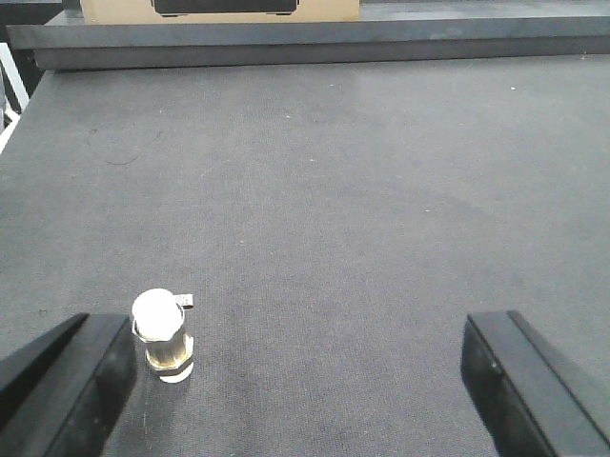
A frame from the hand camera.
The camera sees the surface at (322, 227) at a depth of 22 in.
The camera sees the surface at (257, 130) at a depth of 28 in.
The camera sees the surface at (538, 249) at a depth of 21 in.
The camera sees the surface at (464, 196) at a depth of 24 in.
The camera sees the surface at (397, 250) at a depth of 21 in.
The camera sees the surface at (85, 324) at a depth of 4 in.
